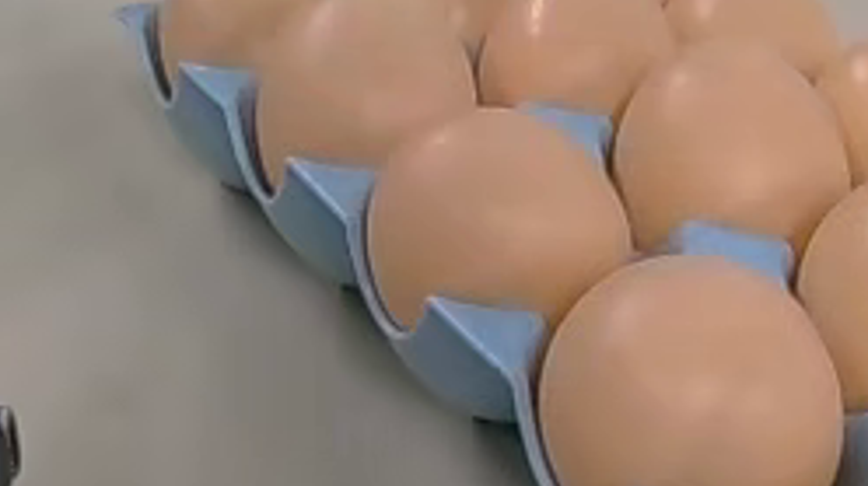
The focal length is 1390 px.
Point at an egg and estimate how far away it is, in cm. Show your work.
Location: (691, 393)
Endpoints: (545, 365), (841, 419)
Size in the image = √((841 − 545)² + (419 − 365)²) = 301 px
True size ≈ 4.3 cm
Distance from the camera = focal length × true size ÷ size in the image = 1390 × 4.3 ÷ 301 = 19.9 cm
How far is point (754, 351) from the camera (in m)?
0.194
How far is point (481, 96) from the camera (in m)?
0.288
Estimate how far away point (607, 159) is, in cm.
26.2
